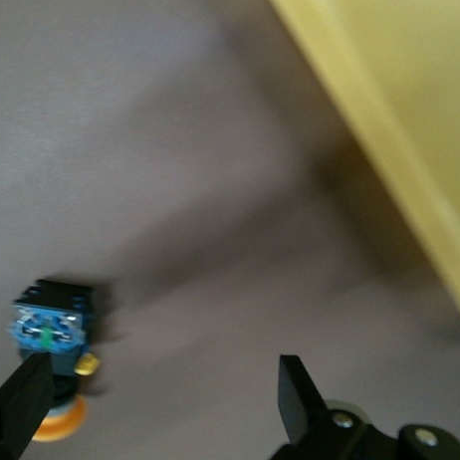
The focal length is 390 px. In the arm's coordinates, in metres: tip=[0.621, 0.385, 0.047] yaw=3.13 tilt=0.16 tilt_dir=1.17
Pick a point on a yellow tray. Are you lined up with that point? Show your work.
Yellow tray: pixel (409, 57)
Spot straight below the gripper: (180, 304)
Error right in the picture ≈ 0.108 m
Error up in the picture ≈ 0.126 m
Picture right, in the arm's axes = (cos(yaw), sin(yaw)) = (cos(3.13), sin(3.13)) = (-1.000, 0.012)
Picture up, in the arm's axes = (-sin(yaw), cos(yaw)) = (-0.012, -1.000)
Move = error right × picture right + error up × picture up = 0.108 × (-1.000, 0.012) + 0.126 × (-0.012, -1.000) = (-0.110, -0.125) m
New position = tip + move = (0.621, 0.385) + (-0.110, -0.125) = (0.511, 0.260) m
Distance to move = √((-0.110)² + (-0.125)²) = 0.167 m
Lined up (within 0.02 m)? 0.167 ≥ 0.02, so no
